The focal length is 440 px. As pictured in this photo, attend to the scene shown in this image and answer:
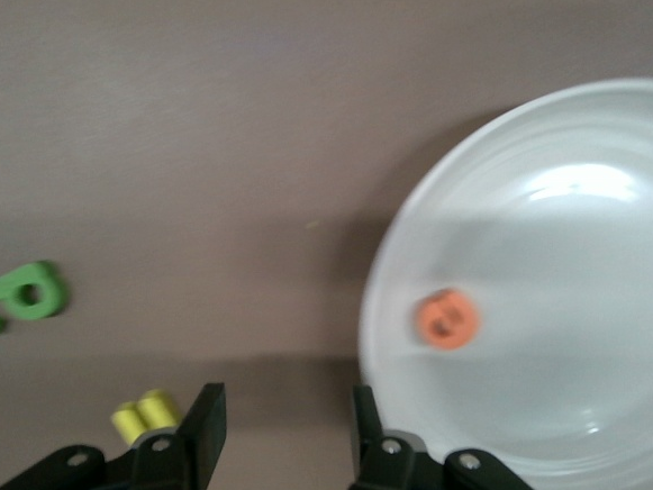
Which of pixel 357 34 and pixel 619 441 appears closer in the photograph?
pixel 357 34

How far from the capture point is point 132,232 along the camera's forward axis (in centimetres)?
19.4

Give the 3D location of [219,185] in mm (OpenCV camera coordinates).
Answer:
(-47, -26, 192)

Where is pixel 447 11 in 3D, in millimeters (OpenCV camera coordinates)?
(51, -97, 183)

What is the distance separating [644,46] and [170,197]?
214 mm

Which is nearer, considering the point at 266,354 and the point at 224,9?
the point at 224,9

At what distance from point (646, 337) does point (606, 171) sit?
0.271ft

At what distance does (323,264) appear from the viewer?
0.20m

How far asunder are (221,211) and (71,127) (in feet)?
0.24

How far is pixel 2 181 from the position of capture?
0.19 meters

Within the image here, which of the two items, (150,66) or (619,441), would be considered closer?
(150,66)

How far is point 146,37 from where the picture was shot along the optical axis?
181 mm

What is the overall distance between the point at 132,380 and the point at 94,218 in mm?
79

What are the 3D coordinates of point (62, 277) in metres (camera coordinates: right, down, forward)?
(-0.121, 0.015, 0.196)

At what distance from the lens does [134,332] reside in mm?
202

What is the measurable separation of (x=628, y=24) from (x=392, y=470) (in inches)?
7.96

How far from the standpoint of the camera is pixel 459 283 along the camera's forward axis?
0.648 ft

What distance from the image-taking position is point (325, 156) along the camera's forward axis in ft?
0.63

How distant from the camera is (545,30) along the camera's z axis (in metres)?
0.18

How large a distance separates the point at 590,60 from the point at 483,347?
0.13m

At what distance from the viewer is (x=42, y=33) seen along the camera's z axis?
17.9 cm
